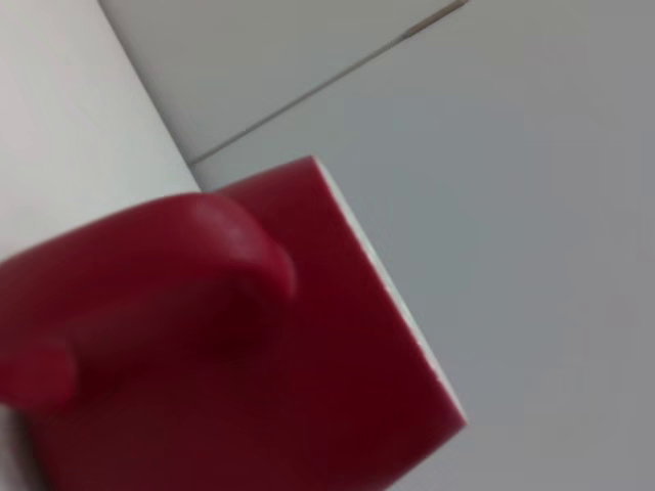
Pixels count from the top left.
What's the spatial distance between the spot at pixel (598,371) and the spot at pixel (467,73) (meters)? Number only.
0.219
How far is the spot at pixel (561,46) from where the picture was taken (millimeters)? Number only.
426
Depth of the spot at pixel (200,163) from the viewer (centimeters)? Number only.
45.9
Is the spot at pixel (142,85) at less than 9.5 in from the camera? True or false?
False.
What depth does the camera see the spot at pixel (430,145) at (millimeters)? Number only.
436
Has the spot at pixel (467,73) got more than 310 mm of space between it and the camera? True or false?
True.
